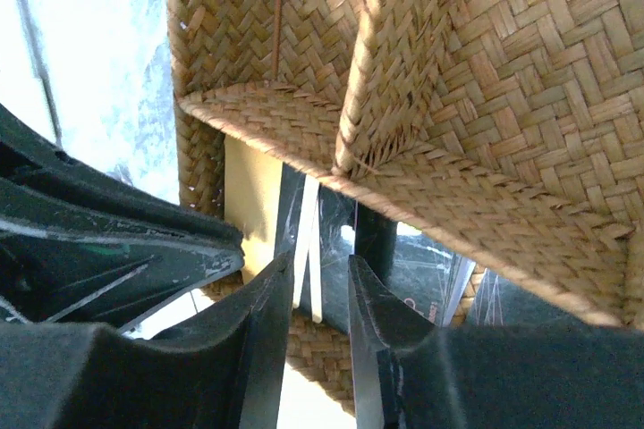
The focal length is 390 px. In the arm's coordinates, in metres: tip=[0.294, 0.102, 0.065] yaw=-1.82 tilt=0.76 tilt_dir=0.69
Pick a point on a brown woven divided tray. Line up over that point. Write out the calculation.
Brown woven divided tray: pixel (529, 116)
Going straight down, the gripper lands at: (363, 231)
Gap right in the picture ≈ 0.053 m
Gap up in the picture ≈ 0.053 m
Picture right, in the arm's axes = (cos(yaw), sin(yaw)) = (cos(-1.82), sin(-1.82)) = (-0.247, -0.969)
Picture up, in the arm's axes = (-sin(yaw), cos(yaw)) = (0.969, -0.247)
Move = gap right × picture right + gap up × picture up = 0.053 × (-0.247, -0.969) + 0.053 × (0.969, -0.247) = (0.038, -0.064) m
New position = tip + move = (0.294, 0.102) + (0.038, -0.064) = (0.332, 0.038) m
Distance to move = √(0.038² + (-0.064)²) = 0.074 m
Lined up already (within 0.02 m)? 0.074 ≥ 0.02, so no
